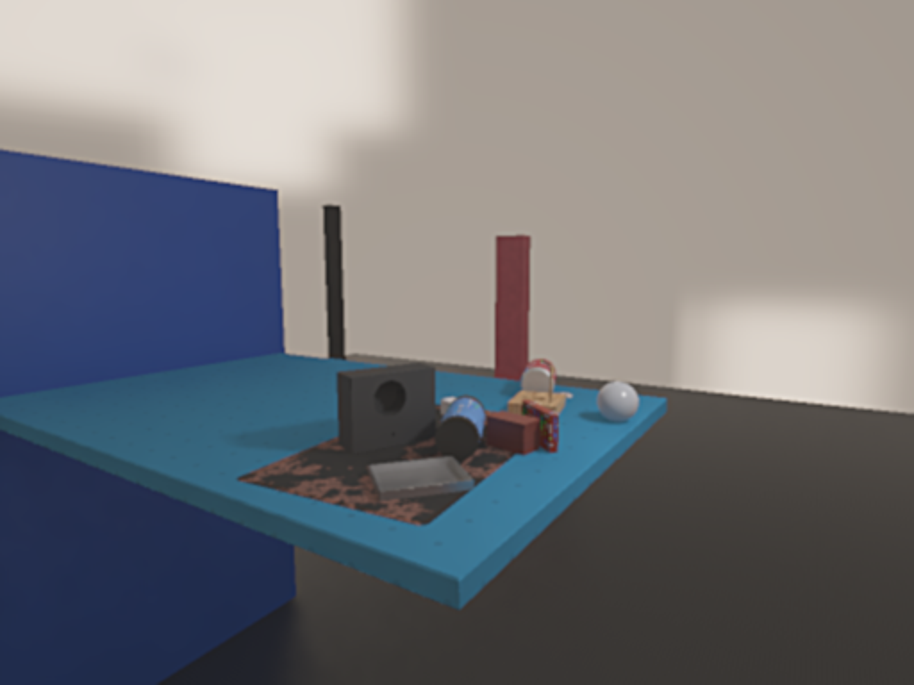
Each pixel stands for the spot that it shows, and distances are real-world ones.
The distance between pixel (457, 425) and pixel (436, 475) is 7.8 centimetres.
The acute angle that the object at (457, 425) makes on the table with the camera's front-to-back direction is 6°.
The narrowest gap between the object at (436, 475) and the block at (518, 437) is 9.2 centimetres.
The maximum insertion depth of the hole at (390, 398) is 3.0 centimetres.
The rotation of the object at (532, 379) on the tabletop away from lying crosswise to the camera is 78°.
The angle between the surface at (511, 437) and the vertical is 0°.
